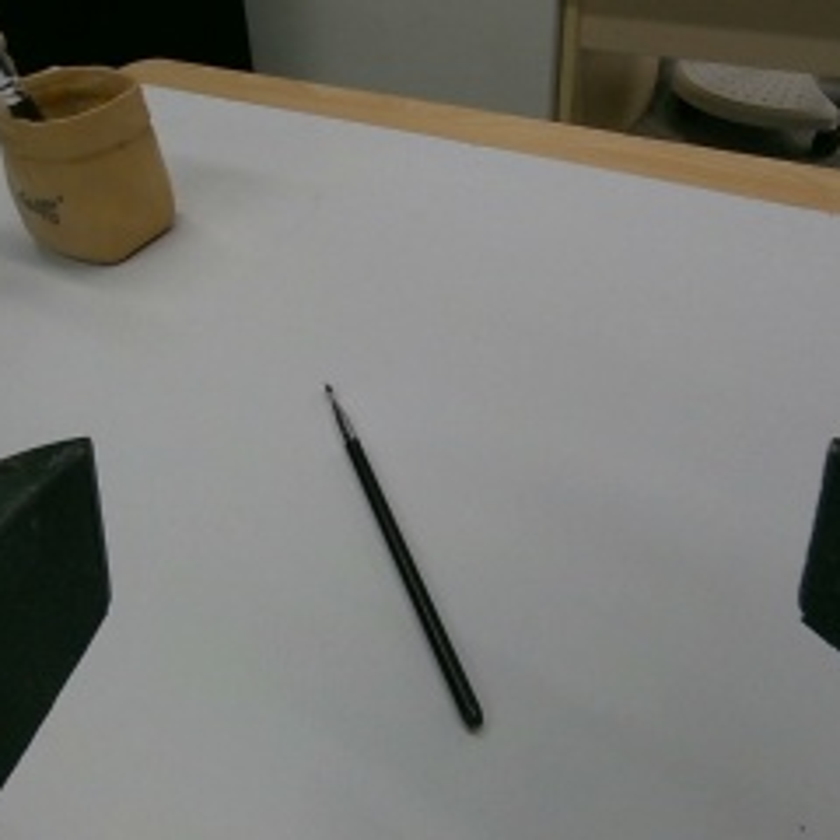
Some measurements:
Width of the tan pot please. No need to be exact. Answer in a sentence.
The true width of the tan pot is 0.08 m.
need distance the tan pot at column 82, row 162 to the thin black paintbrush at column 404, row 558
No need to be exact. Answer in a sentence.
Going straight from the tan pot to the thin black paintbrush covers 0.26 m.
